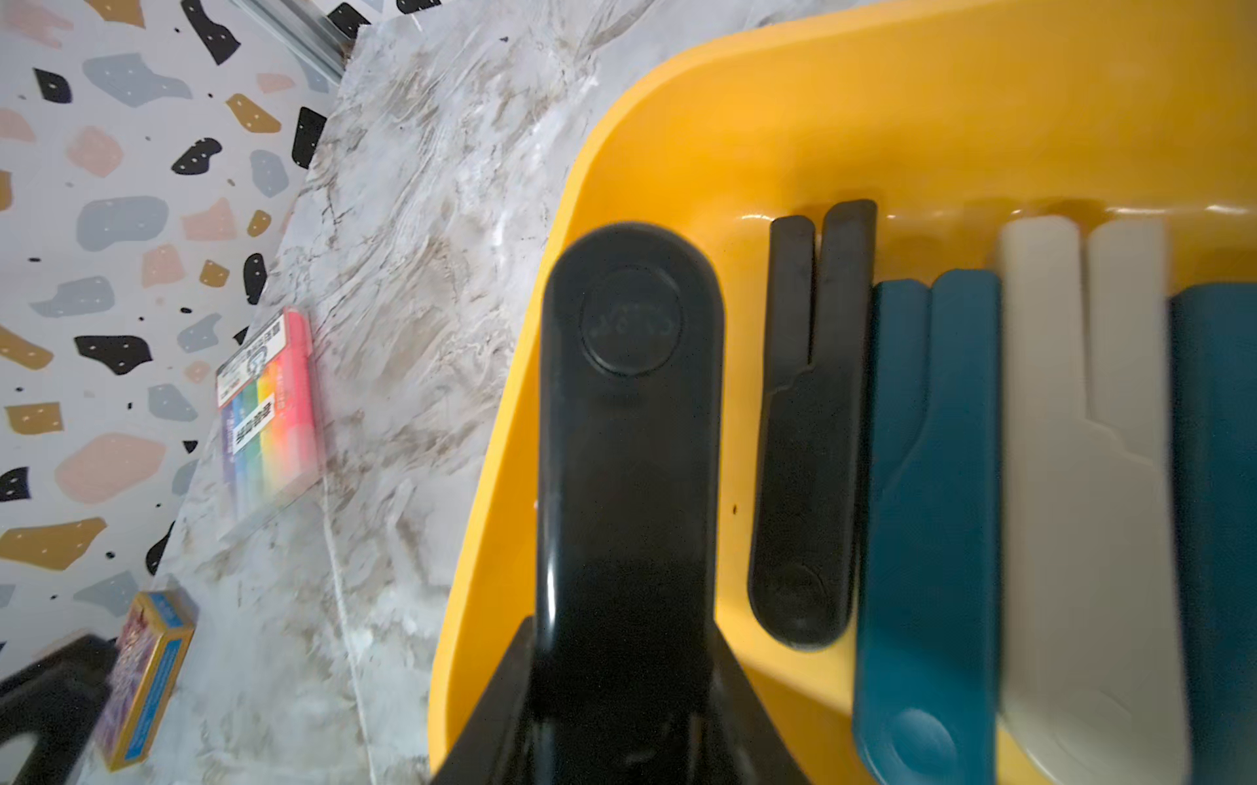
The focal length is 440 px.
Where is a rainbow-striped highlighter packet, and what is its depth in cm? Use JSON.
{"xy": [272, 448], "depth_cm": 30.1}
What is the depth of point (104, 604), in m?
0.382
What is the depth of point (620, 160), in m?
0.157
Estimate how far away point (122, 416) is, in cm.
37.0
